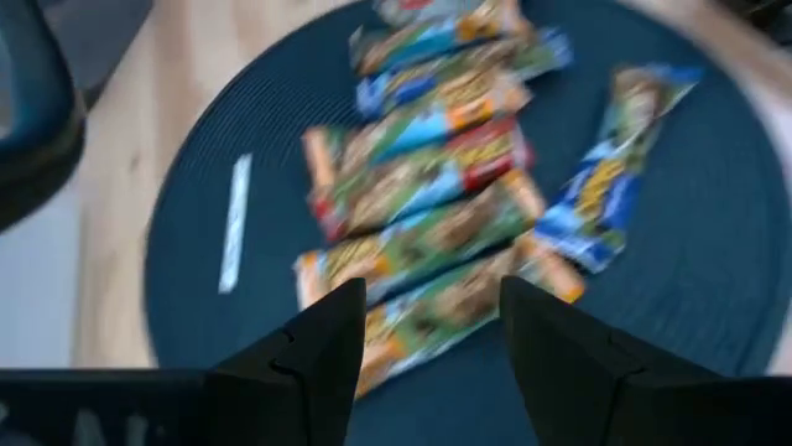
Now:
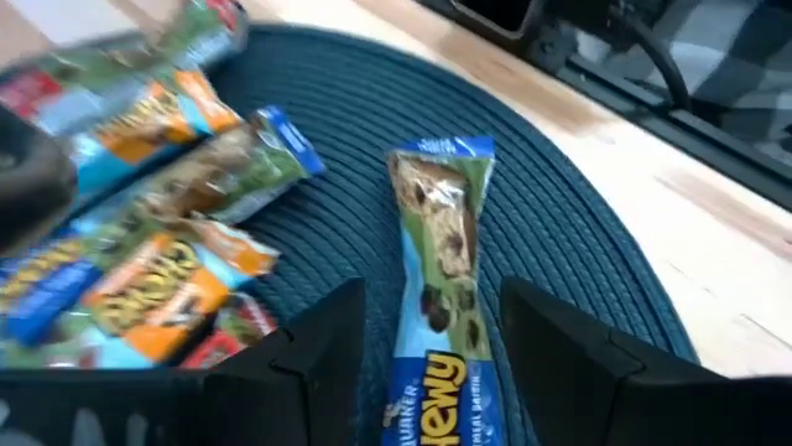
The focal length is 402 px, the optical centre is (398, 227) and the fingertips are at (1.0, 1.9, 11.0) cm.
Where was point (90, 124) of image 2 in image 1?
[454, 13]
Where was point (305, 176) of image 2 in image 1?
[560, 66]
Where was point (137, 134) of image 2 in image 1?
[472, 25]
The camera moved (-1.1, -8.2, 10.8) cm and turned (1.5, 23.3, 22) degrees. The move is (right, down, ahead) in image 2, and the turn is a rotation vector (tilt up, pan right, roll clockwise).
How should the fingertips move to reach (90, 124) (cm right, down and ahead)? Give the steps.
Same point in image 1: (454, 13)
Lens distortion: small
Corrected for the turn = (454, 13) rotated by (-1.5, -23.3, -22) degrees = (203, 39)
Disparity in x = 203 − 90 = 113 px
Pixels from centre = 203 − 398 = -195 px
Depth = (focal length × move right − pixels from centre × move ahead) ÷ disparity = (402 × (-1.1) − (-195) × 10.8) ÷ 113 = (-442.2 − (-2106)) ÷ 113 = 1663.8 ÷ 113 = 14.7 cm
Right of the camera ≈ -11.4 cm
Down from the camera ≈ -3.8 cm
Offset = (right, down, depth) − fingertips = (-11.4, -3.8, 14.7) − (1.0, 1.9, 11.0) = (-12.4, -5.7, 3.7) cm
Would the fingertips close on that exact spot? no
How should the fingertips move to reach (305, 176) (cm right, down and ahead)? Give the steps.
Same point in image 1: (560, 66)
Lens distortion: small
Corrected for the turn = (560, 66) rotated by (-1.5, -23.3, -22) degrees = (327, 69)
Disparity in y = 69 − 176 = -107 px
Pixels from centre = 69 − 227 = -158 px
Depth = (focal length × move down − pixels from centre × move ahead) ÷ disparity = (402 × (-8.2) − (-158) × 10.8) ÷ (-107) = (-3296.4 − (-1706.4)) ÷ (-107) = -1590 ÷ (-107) = 14.9 cm
Right of the camera = (x − centre x) × depth ÷ focal length = (305 − 398) × 14.9 ÷ 402 = -3.4 cm
Down from the camera = (y − centre y) × depth ÷ focal length = (176 − 227) × 14.9 ÷ 402 = -1.9 cm
Offset = (right, down, depth) − fingertips = (-3.4, -1.9, 14.9) − (1.0, 1.9, 11.0) = (-4.4, -3.8, 3.9) cm
Would the fingertips close on that exact spot? no
